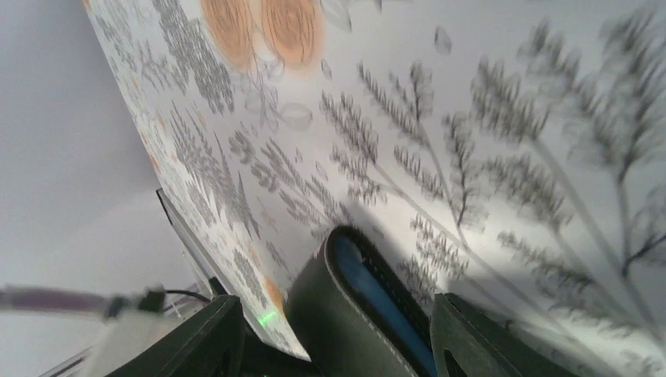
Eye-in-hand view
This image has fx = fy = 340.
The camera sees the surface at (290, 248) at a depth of 17.9 centimeters.
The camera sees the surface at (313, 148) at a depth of 11.6 centimeters.
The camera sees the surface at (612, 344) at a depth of 6.2 centimeters.
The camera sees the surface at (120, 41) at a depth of 28.8 centimeters.
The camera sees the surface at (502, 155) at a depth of 6.3 centimeters.
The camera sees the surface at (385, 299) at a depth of 10.5 centimeters.
